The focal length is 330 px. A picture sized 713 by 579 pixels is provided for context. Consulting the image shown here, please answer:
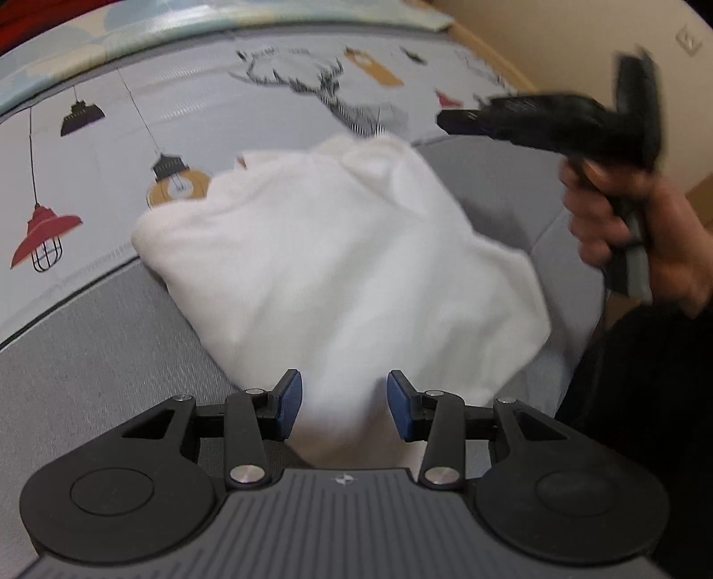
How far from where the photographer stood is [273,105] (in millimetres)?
322

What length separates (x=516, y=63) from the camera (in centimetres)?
70.7

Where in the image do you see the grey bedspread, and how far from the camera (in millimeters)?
[89, 370], 162 millimeters

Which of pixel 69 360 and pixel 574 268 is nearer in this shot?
pixel 69 360

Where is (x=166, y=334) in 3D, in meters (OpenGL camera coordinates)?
(-0.118, -0.024, -0.192)

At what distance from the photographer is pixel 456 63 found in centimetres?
61.0

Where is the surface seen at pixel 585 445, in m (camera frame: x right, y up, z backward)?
(0.058, -0.036, -0.060)

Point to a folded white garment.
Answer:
[348,267]

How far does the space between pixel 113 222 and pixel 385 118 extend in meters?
0.339

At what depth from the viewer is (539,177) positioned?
492mm

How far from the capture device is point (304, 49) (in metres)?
0.406

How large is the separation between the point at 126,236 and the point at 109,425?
0.444 feet

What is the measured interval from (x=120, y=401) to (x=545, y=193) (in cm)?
61.7

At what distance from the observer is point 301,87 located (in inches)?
13.93

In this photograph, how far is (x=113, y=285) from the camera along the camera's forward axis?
186 mm

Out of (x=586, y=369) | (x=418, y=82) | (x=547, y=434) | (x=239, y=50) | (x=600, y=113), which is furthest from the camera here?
(x=418, y=82)

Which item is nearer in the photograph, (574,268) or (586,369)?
(586,369)

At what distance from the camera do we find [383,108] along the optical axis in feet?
1.291

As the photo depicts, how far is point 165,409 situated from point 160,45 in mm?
506
